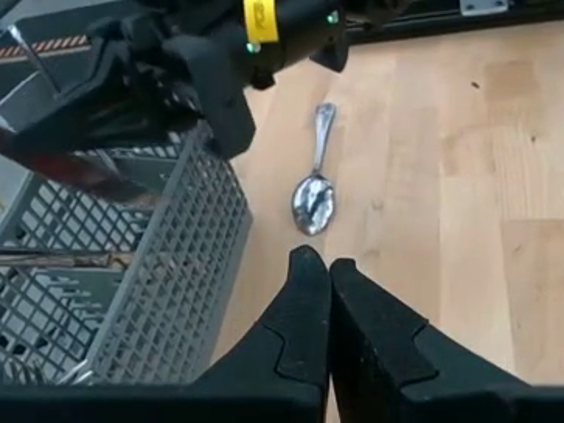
What depth would a depth sensor at the camera report for the spot at pixel (187,5)?
Answer:
Its depth is about 268 millimetres.
What depth would a depth sensor at the camera report for the spot at pixel (337,221)?
Answer:
Its depth is about 445 millimetres.
What depth would a depth sensor at the camera report for the spot at pixel (524,87)?
Answer:
Its depth is about 488 millimetres.
What depth would a depth sensor at the camera report for the spot at pixel (511,224)?
Answer:
Its depth is about 393 millimetres.
What depth would a depth sensor at the camera report for the spot at pixel (373,129)?
Answer:
Its depth is about 509 millimetres.
What depth would a depth sensor at the camera report for the spot at pixel (167,308)?
Answer:
Its depth is about 327 millimetres.
distance from camera to the spot at pixel (238,3)?
Answer:
The camera is 279 millimetres from the spot at pixel (238,3).
How far is the spot at pixel (373,129) away from the spot at pixel (511,224)?
Answer:
Roughly 173 millimetres.
